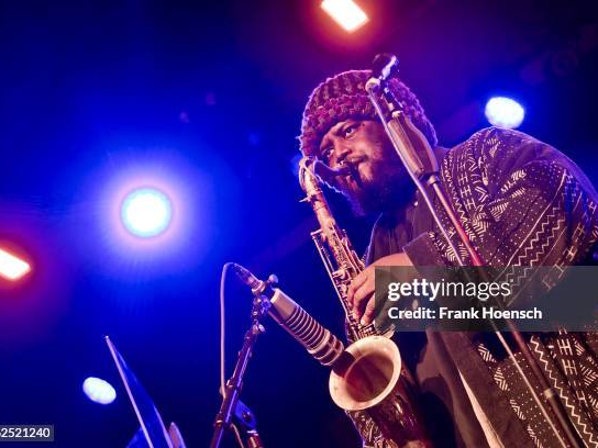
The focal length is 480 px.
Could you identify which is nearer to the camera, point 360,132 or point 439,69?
point 360,132

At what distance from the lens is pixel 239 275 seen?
295cm

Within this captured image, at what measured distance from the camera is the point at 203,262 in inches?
206

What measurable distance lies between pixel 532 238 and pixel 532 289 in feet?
0.75

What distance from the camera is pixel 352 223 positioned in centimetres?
474

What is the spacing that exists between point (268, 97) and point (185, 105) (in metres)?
0.90

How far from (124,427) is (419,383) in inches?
137

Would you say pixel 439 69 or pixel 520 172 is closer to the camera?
pixel 520 172

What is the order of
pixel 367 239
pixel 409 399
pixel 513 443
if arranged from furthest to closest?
pixel 367 239 → pixel 409 399 → pixel 513 443

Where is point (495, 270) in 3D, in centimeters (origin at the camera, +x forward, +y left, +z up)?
(205, -84, -20)

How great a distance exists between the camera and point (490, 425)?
6.89ft

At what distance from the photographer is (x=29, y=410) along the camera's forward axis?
5.07 meters

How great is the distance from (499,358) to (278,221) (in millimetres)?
3264

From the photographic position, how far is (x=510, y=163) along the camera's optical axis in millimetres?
2499

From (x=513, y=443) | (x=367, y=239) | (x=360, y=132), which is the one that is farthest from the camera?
(x=367, y=239)

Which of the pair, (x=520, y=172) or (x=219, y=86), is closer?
(x=520, y=172)

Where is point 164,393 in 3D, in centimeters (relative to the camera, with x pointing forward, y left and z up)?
(502, 138, -174)

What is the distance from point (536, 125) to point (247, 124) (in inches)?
115

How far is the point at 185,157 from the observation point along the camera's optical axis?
17.5 feet

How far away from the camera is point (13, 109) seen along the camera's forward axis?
4.95 meters

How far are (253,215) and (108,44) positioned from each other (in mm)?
2227

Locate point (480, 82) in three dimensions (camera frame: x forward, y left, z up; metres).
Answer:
(4.61, -1.75, 1.36)

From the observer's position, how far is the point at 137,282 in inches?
206
